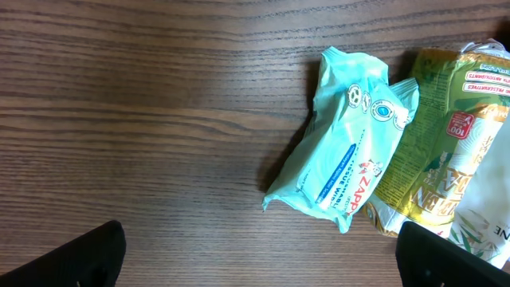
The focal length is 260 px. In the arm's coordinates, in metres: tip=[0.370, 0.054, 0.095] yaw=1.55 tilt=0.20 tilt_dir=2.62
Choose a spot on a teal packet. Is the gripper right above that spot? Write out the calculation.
Teal packet: pixel (335, 166)
Where the gripper would land: (241, 150)
Offset right in the image: about 0.062 m
Offset up in the image: about -0.002 m
Image right, in the arm's axes = (cos(yaw), sin(yaw)) = (cos(1.55), sin(1.55)) = (0.021, 1.000)
Image up, in the arm's axes = (-sin(yaw), cos(yaw)) = (-1.000, 0.021)
Move = offset right * image right + offset up * image up = 0.062 * (0.021, 1.000) + (-0.002) * (-1.000, 0.021) = (0.003, 0.062) m
Target = tip + move = (0.370, 0.054) + (0.003, 0.062) = (0.373, 0.116) m
Length of the move = sqrt(0.003^2 + 0.062^2) = 0.062 m
Lined up (within 0.02 m)? 0.062 >= 0.02, so no
